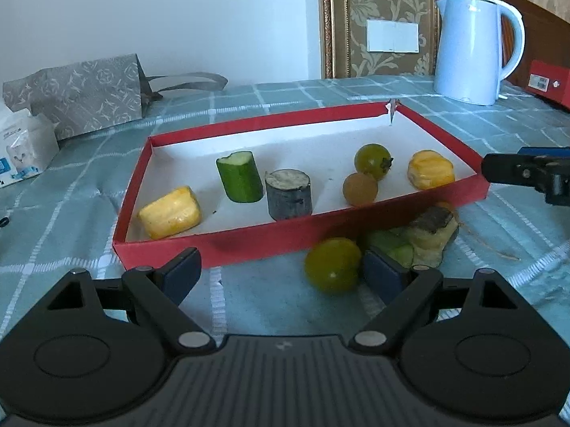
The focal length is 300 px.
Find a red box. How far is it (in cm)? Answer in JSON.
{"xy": [231, 246], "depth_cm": 18.7}
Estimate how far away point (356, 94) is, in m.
0.55
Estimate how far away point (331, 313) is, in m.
0.16
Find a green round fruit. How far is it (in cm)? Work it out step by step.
Position in the image: (374, 161)
Edge pixels: (357, 152), (390, 167)
Span in the image = sqrt((390 - 357)^2 + (167 - 152)^2) = 36 px
Physical span ≈ 3.4 cm
Depth = focal length * physical span / span in the image = 300 * 3.4 / 36 = 28.3 cm
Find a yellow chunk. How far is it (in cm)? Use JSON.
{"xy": [170, 215], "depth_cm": 21.6}
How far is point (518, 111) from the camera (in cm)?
48.3
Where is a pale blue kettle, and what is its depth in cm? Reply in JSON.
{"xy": [470, 72], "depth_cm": 49.5}
